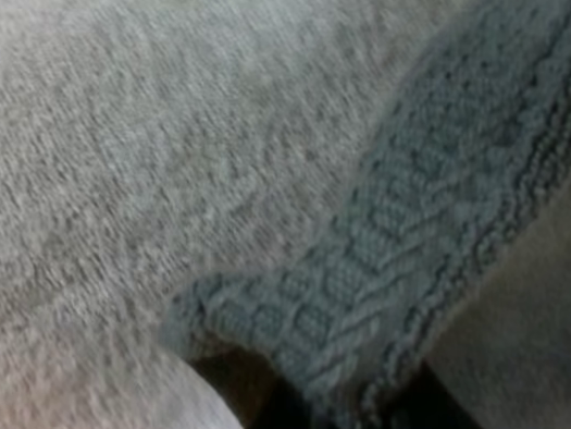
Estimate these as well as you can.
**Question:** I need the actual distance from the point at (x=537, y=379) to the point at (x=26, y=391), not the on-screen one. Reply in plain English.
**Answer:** My estimate is 18.9 cm.

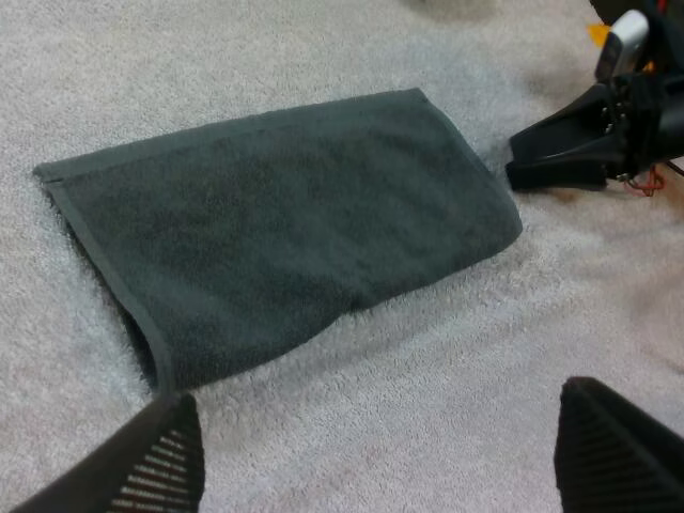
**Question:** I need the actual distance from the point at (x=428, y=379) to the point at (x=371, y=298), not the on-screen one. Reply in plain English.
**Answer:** My estimate is 6.2 cm.

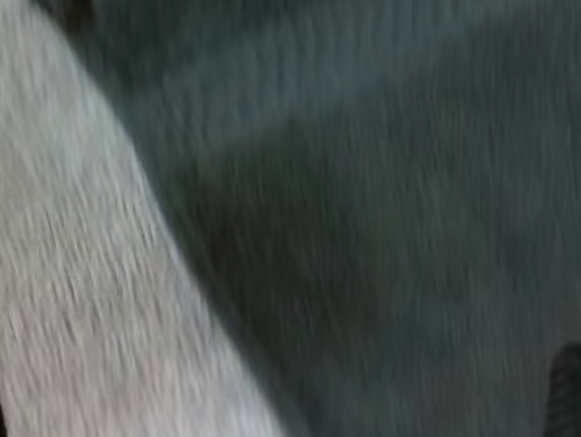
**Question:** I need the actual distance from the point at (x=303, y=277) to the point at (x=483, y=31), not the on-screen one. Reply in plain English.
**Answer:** My estimate is 8.1 cm.

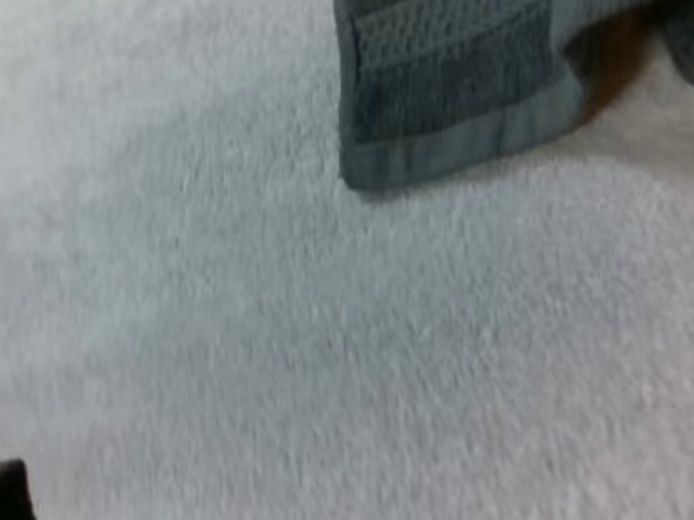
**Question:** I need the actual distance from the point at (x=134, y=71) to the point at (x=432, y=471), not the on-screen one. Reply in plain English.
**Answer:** My estimate is 27.1 cm.

